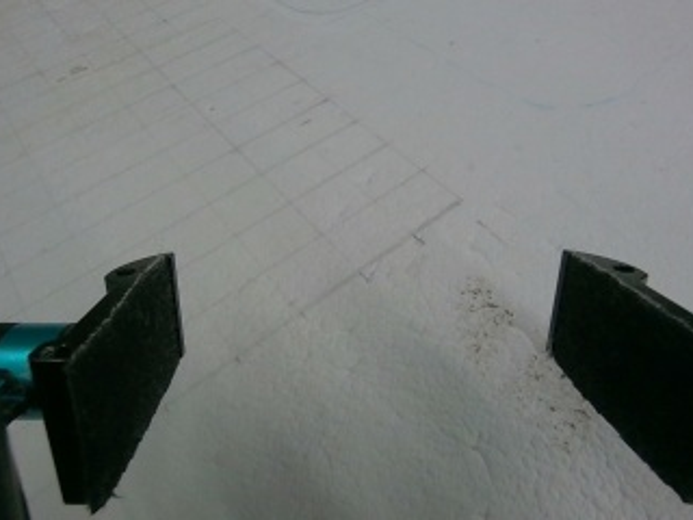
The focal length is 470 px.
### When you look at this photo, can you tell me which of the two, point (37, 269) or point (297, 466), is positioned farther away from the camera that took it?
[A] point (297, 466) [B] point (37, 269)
B

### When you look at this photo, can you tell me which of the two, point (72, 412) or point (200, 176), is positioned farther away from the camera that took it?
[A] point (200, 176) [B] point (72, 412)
A

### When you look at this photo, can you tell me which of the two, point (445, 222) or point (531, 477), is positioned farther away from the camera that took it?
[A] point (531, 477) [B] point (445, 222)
B

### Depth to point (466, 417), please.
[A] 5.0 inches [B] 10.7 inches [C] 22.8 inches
A

